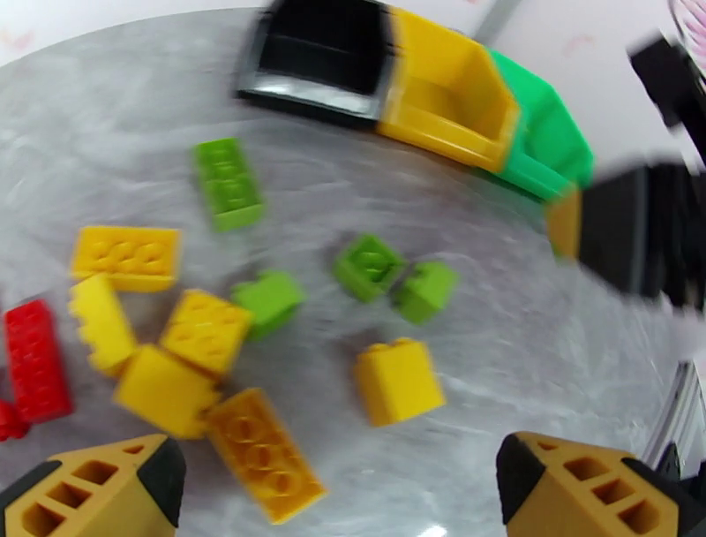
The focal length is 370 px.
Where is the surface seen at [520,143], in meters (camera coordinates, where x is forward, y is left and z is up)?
(0.297, -0.164, 0.123)

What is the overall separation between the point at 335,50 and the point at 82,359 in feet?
1.29

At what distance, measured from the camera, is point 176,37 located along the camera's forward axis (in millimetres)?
311

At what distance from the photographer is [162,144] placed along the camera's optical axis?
0.800 feet

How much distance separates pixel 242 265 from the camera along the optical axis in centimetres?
22.3

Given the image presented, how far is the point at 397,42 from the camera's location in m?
0.27

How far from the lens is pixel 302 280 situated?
23.1cm

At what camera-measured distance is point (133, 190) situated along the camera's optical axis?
220mm

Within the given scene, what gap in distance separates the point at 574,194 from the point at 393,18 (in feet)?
0.91

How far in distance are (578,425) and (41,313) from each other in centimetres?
39.4

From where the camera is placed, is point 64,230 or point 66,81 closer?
point 64,230

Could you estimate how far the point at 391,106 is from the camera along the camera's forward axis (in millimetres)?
270

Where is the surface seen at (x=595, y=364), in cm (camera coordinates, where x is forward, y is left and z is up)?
(28.4, -24.2, -8.4)

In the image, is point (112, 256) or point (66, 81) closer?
point (112, 256)

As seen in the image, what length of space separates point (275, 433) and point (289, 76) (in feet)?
0.81

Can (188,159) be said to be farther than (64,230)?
Yes

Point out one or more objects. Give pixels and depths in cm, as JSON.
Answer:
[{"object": "long yellow lego", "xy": [265, 455], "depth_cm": 16.1}]

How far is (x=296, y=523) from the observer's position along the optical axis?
0.16 meters
